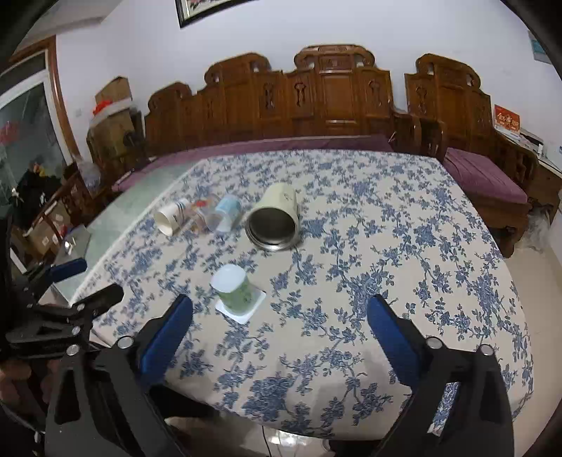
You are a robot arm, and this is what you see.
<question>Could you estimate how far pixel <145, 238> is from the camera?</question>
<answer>19.6 inches</answer>
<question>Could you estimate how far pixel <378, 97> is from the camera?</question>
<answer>41.4 inches</answer>
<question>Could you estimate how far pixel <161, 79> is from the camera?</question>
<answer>53.2 inches</answer>
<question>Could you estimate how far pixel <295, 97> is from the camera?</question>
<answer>47.9 inches</answer>
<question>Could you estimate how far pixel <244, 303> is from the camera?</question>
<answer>11.5 inches</answer>
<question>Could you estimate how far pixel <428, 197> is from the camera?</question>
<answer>17.7 inches</answer>
